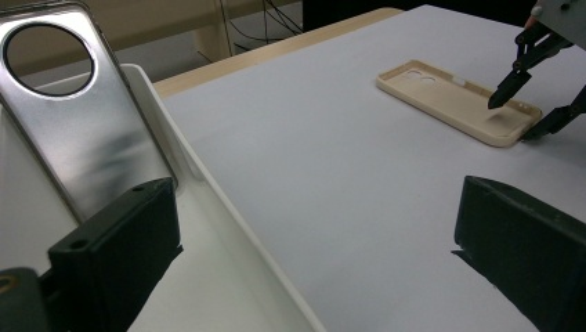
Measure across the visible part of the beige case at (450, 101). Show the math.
True size ≈ 17.2 cm
Endpoints: (382, 73), (524, 131)
Apparent size = sqrt((524 - 382)^2 + (131 - 73)^2) = 153 px
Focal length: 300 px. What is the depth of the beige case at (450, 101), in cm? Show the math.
Distance from the camera = focal length * true size / apparent size = 300 * 17.2 / 153 = 33.7 cm
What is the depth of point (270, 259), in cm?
11.5
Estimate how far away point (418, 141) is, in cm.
30.4
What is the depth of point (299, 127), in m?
0.331
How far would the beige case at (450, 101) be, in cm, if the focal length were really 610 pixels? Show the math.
Distance from the camera = focal length * true size / apparent size = 610 * 17.2 / 153 = 68.6 cm
